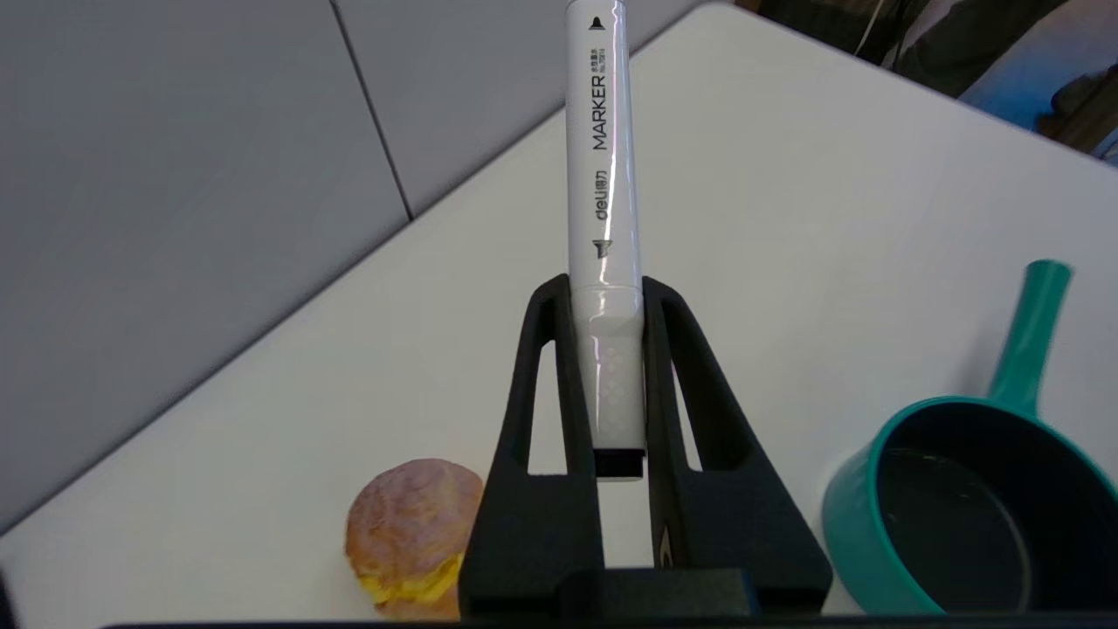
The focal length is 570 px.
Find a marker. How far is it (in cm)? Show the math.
Location: (607, 300)
Edges: (568, 241), (638, 237)
Apparent size = √((638 − 568)² + (241 − 237)²) = 70 px
Actual size ≈ 1.5 cm
Depth = focal length × actual size ÷ apparent size = 570 × 1.5 ÷ 70 = 12.2 cm
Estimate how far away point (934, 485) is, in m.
0.305
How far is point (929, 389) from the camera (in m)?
0.334
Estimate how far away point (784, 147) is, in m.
0.448
